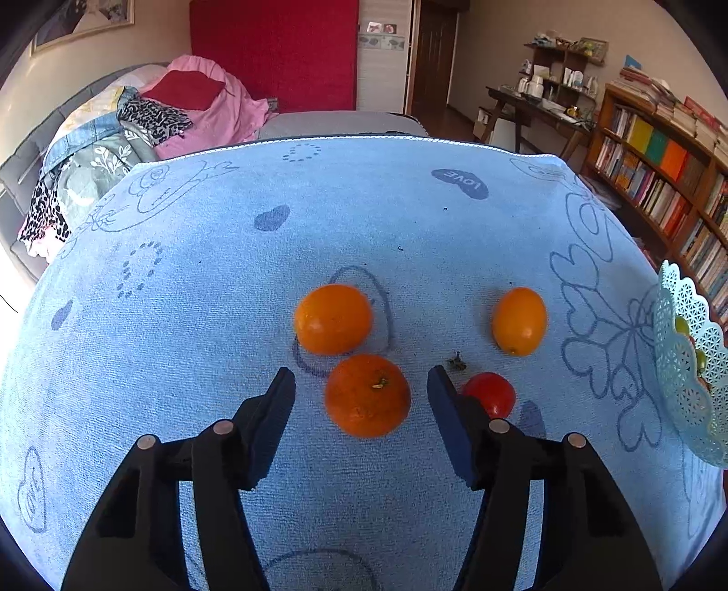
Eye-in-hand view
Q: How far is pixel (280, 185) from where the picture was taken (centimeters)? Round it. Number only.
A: 27
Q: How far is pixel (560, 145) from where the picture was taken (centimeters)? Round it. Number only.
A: 156
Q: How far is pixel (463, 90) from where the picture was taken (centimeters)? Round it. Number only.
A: 331
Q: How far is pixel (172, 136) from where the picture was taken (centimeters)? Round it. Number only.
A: 76
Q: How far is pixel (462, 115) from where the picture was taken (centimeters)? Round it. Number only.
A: 351
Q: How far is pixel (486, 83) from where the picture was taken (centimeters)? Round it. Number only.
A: 258
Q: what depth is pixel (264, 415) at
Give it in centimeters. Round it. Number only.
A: 8
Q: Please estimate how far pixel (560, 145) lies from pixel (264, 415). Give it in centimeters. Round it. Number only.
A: 254
